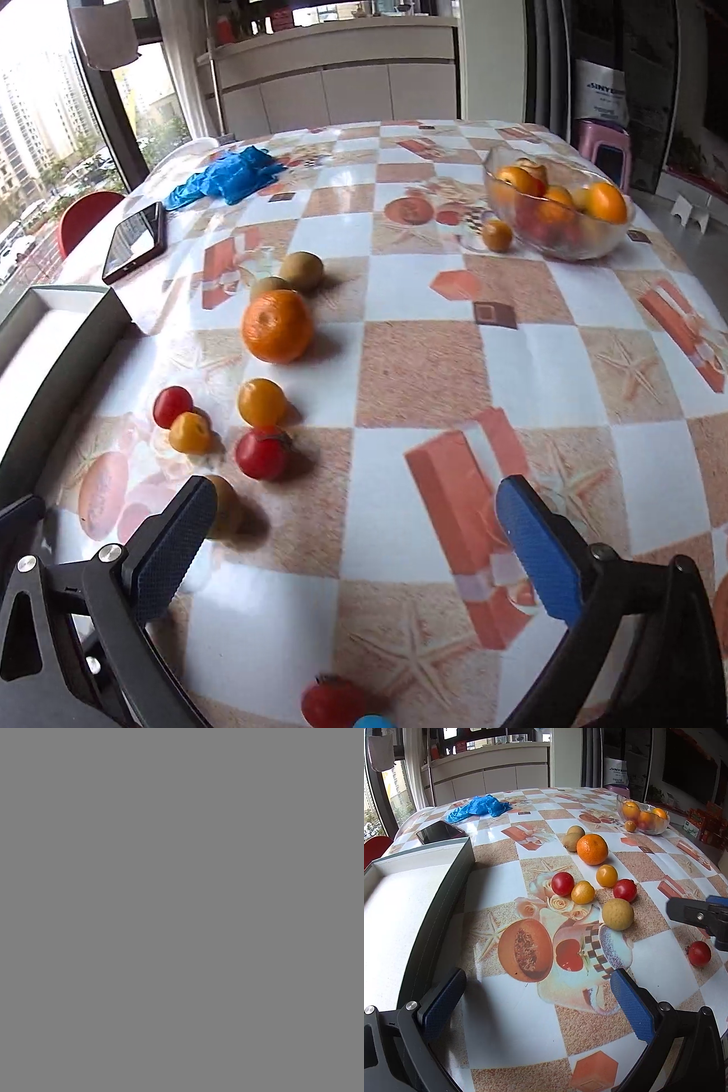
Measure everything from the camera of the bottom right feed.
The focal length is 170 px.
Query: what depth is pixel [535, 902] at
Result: 6.2 in.
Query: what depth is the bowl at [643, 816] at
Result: 9.9 in.
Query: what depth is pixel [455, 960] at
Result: 4.7 in.
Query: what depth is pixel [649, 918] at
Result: 5.8 in.
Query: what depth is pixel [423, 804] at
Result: 41.2 in.
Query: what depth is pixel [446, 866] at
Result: 7.8 in.
